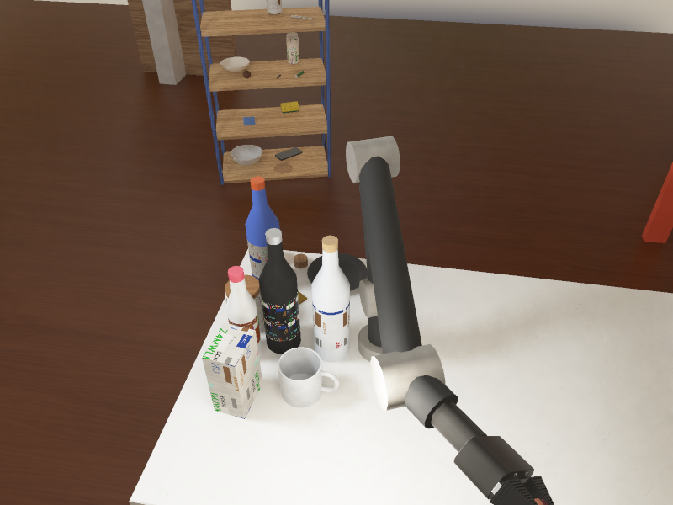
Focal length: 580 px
The box at [233, 369] and the mug at [300, 369]: how much farther off is the second one?
Answer: 166 mm
I'm checking: the cylinder at [300, 261] further than 3000 mm from the camera?
Answer: nope
Tell me the distance between the camera and the bottle at [279, 298].
Answer: 1140 mm
Depth of the point at [659, 403] from the viewer?
Answer: 1143 mm
Give me the range from the camera to the point at [264, 262].
Answer: 1322 mm
How far apart are the mug at [300, 369] and the cylinder at [300, 261] in real space, point to point?
Answer: 339 mm
am i right that the point at [383, 199] is further from camera than the point at [463, 398]
Answer: nope
